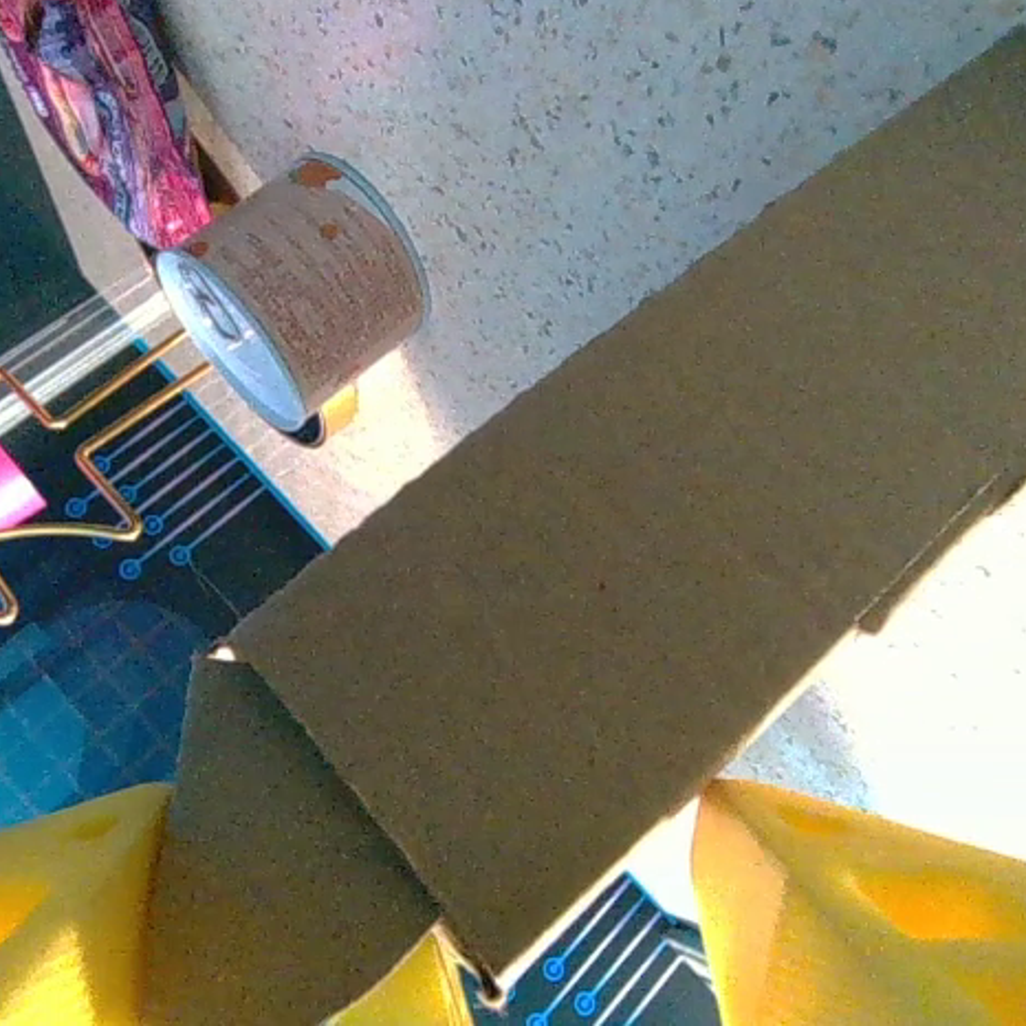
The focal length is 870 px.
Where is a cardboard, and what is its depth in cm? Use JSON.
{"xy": [553, 635], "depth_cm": 8.8}
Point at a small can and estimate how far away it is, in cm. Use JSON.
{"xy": [300, 287], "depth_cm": 27.3}
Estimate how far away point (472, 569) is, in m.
0.09
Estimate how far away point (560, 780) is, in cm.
8.2
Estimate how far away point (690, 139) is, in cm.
17.7
